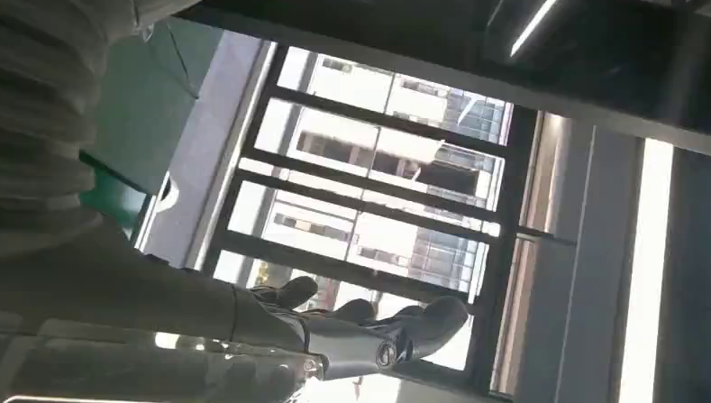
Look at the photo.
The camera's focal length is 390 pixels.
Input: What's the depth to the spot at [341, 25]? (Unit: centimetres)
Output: 41.0 cm
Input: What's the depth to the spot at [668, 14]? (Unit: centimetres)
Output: 39.7 cm
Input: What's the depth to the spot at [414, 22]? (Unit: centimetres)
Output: 40.9 cm
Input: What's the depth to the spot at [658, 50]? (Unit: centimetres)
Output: 39.6 cm
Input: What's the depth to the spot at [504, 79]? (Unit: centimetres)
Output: 40.4 cm
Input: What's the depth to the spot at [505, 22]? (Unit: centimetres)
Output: 40.3 cm
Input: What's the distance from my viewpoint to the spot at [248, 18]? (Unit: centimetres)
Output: 41.4 cm
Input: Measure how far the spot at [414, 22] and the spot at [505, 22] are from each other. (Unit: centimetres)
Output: 9.5 cm
